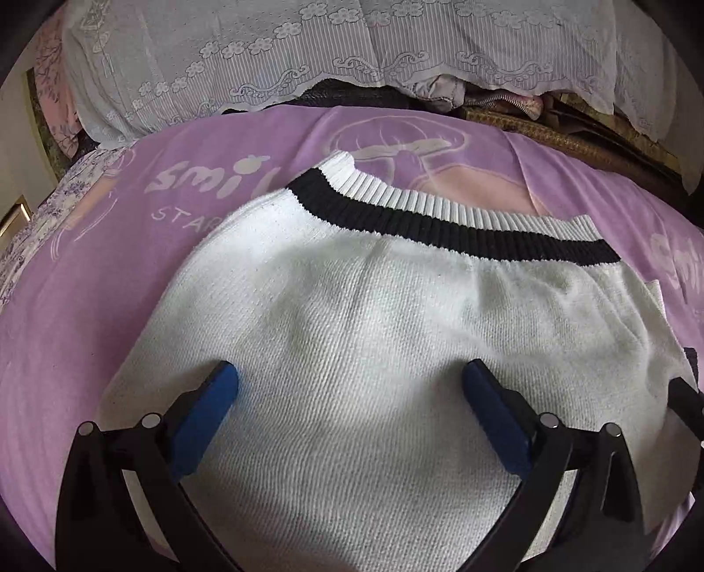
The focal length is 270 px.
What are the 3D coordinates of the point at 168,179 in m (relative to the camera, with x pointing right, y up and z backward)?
(-0.215, 0.129, -0.249)

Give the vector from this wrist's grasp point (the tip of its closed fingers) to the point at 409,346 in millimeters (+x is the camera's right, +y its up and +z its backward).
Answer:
(25, 11, 21)

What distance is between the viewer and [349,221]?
0.166m

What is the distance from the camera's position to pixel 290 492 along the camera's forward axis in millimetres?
74

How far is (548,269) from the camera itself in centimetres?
13.2

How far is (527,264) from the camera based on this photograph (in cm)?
13.9

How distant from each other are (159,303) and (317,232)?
0.100 meters

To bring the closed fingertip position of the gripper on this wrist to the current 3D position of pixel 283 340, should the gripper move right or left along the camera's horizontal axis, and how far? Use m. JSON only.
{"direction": "left", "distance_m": 0.028}

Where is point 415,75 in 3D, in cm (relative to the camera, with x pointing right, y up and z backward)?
(11.3, 37.0, -35.4)

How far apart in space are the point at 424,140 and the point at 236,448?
1.005ft

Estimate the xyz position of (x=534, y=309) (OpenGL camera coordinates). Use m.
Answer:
(0.094, -0.011, -0.115)

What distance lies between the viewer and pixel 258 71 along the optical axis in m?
0.388

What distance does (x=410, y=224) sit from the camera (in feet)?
0.533

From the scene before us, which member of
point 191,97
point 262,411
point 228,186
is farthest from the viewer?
point 191,97

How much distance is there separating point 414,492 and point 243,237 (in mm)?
147

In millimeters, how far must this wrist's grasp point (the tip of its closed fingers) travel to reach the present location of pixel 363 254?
54

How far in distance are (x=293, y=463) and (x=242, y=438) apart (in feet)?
0.075

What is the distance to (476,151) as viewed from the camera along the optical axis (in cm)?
23.7

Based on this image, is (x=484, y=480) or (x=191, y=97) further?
(x=191, y=97)

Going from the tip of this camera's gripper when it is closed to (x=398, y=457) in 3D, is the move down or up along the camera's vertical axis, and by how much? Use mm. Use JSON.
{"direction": "down", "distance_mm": 25}

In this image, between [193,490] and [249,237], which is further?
[249,237]

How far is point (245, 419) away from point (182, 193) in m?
0.240

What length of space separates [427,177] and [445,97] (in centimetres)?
29.9

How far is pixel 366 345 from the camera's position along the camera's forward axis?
108mm

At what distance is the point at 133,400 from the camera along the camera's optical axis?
90 millimetres

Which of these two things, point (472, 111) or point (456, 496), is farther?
point (472, 111)

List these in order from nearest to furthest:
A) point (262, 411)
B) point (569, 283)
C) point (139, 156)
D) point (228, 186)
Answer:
point (262, 411), point (569, 283), point (228, 186), point (139, 156)
